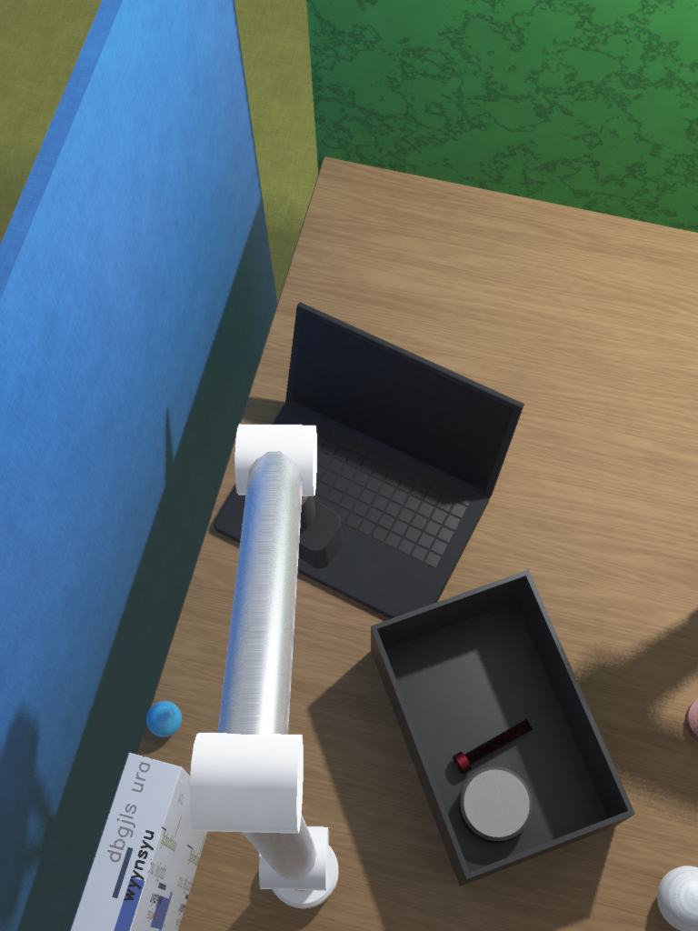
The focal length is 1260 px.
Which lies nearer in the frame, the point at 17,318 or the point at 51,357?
the point at 17,318

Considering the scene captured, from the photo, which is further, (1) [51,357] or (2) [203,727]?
(2) [203,727]

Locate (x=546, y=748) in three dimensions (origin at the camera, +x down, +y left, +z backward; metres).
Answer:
(0.344, -0.240, -1.529)

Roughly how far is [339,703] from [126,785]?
0.382 m

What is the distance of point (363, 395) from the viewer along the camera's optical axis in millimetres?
1613

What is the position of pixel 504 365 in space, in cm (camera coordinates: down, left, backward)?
(-13.7, -21.4, -172.7)

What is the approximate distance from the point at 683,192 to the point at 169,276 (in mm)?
711

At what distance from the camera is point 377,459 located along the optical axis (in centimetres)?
166.5

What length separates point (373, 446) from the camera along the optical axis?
1.673 m

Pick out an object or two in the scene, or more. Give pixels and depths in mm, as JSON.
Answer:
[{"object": "ball", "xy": [164, 718], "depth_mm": 1511}, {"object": "laptop", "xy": [390, 460], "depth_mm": 1664}]

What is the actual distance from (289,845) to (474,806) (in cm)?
51.2

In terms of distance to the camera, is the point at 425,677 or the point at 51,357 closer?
the point at 51,357

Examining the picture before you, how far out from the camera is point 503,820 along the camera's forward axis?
146.4 centimetres

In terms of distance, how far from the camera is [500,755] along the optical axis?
1.526 m

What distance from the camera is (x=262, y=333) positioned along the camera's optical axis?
2.290 m

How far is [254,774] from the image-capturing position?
79.1 centimetres

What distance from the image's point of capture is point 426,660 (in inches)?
61.90

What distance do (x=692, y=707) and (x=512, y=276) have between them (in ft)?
2.109
